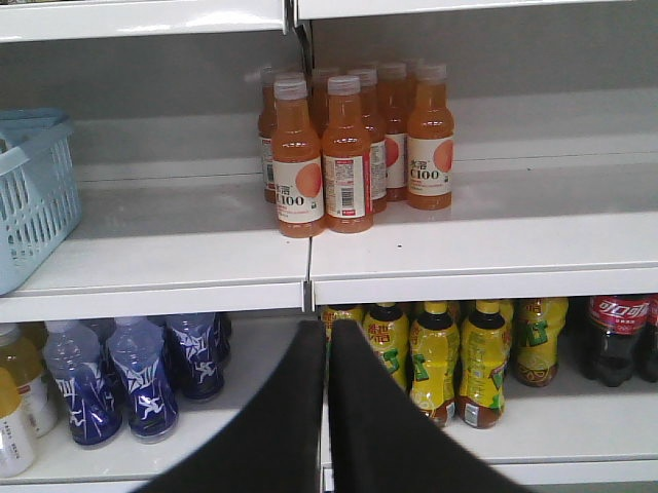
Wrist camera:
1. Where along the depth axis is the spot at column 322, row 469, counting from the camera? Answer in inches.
27.4 inches
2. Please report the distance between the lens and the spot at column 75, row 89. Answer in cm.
82.3 centimetres
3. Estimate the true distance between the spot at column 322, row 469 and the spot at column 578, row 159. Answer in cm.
64.0 centimetres
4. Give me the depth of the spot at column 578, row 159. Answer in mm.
859 millimetres
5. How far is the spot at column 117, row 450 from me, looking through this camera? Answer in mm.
745 millimetres
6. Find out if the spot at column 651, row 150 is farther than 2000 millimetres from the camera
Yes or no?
No
